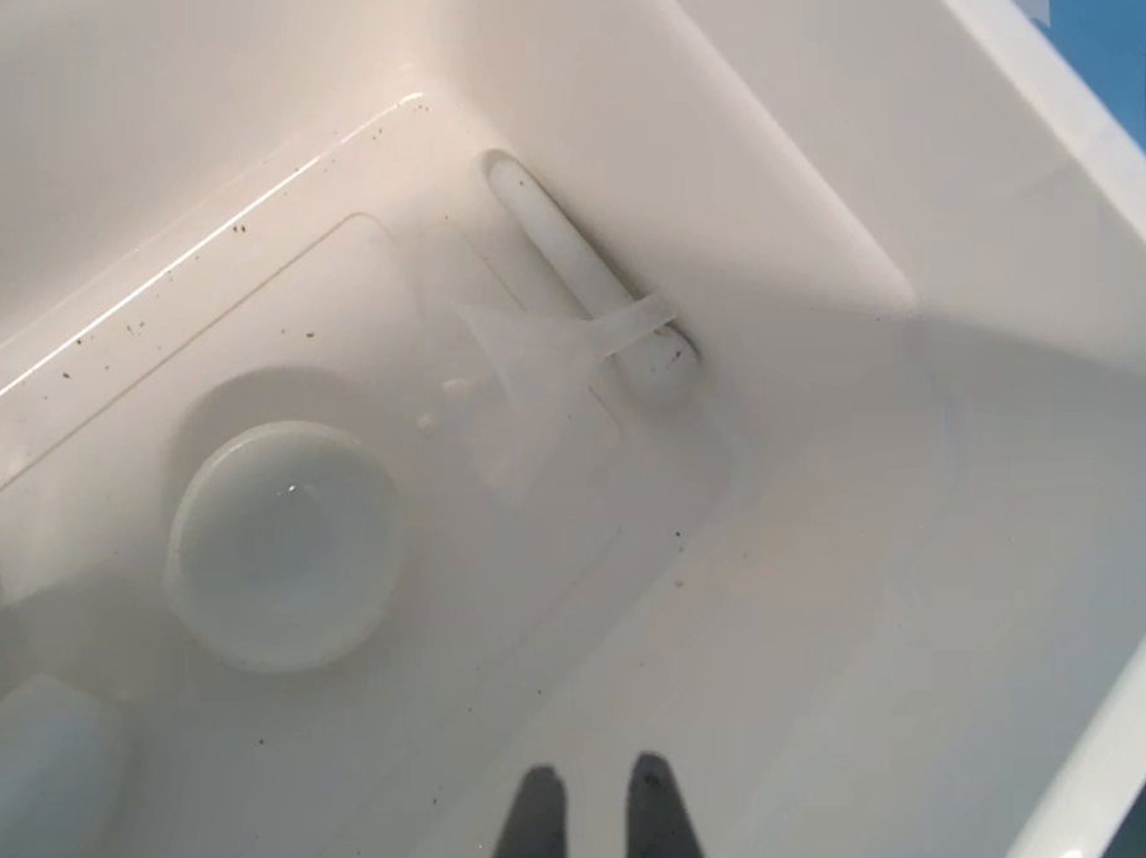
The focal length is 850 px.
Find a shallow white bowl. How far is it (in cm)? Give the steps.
Position in the image: (283, 538)
Edge pixels: (169, 548), (402, 548)
Size in pixels = 402 - 169 = 233 px
Real size ≈ 6.6 cm
Depth = focal length × real size / size in pixels = 850 × 6.6 / 233 = 24.1 cm
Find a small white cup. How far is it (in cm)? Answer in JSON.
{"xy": [22, 774], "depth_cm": 21.5}
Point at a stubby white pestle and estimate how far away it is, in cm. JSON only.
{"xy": [576, 273], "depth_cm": 29.4}
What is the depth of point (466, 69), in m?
0.285
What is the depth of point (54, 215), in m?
0.229
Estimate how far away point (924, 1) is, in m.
0.154
